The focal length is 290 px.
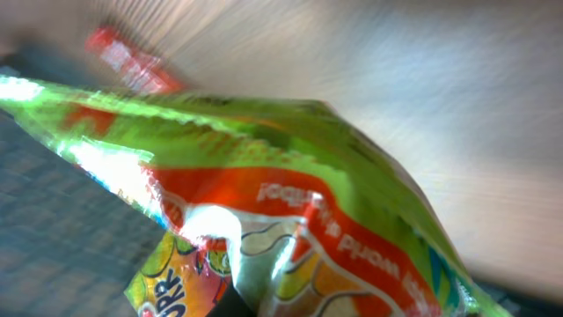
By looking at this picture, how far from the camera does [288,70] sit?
142mm

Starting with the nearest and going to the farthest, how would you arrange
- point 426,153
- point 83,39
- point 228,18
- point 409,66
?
1. point 409,66
2. point 228,18
3. point 426,153
4. point 83,39

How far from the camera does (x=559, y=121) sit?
0.316 ft

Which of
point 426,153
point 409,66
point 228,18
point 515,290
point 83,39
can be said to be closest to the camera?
point 409,66

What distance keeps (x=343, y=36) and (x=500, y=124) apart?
0.069 m

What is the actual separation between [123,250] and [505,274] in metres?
0.412

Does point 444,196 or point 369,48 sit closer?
point 369,48

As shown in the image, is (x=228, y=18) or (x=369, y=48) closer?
(x=369, y=48)

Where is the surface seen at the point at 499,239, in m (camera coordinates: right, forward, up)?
(0.152, 0.195, -0.056)

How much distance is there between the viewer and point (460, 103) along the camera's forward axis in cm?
10.9

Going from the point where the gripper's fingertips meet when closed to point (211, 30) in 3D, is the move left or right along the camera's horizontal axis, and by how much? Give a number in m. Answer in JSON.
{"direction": "left", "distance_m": 0.034}

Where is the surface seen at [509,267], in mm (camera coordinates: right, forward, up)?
(190, 233, -90)

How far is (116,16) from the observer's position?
6.88 inches

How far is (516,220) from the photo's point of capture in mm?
164

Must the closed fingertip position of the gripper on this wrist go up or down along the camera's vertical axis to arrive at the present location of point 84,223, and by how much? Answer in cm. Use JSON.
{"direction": "down", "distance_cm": 4.3}

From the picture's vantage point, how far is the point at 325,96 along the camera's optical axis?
0.479 feet

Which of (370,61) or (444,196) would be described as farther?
(444,196)

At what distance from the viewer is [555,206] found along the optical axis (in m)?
0.136

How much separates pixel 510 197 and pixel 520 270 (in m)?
0.131

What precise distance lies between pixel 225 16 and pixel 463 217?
192 millimetres

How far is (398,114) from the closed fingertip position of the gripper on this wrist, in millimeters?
87

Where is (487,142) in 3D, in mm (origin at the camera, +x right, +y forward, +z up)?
(89, 120, 6)

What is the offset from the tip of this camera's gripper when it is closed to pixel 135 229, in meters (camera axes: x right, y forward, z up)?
(-0.185, 0.272, -0.058)

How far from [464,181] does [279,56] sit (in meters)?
0.120

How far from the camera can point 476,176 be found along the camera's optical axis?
144 millimetres

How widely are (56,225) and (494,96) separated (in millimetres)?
406

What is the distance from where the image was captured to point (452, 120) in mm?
119
